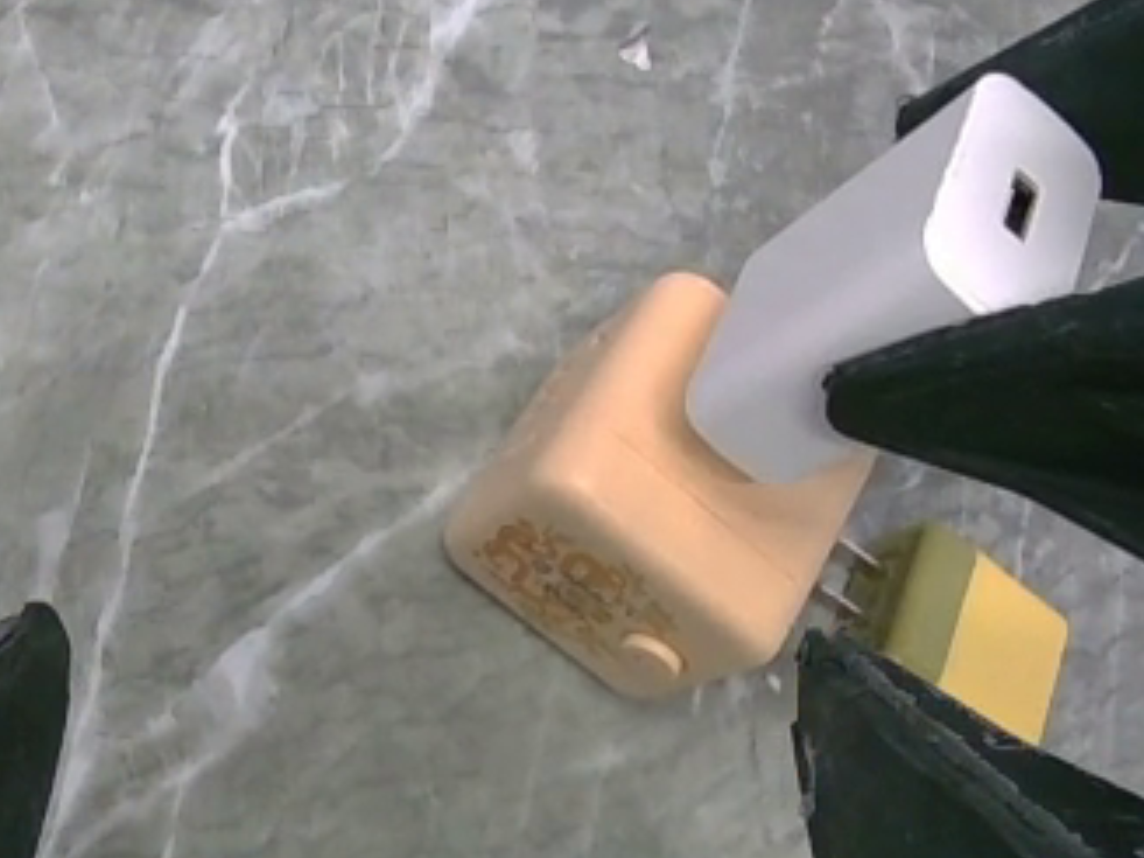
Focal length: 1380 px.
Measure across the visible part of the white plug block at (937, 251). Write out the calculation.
Real span ≈ 7.3 cm
Opposite edges: (701, 432), (1082, 141)
Apparent span = sqrt((1082 - 701)^2 + (432 - 141)^2) = 479 px
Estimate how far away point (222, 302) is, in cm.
28.2
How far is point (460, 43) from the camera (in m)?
0.324
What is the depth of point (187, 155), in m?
0.287
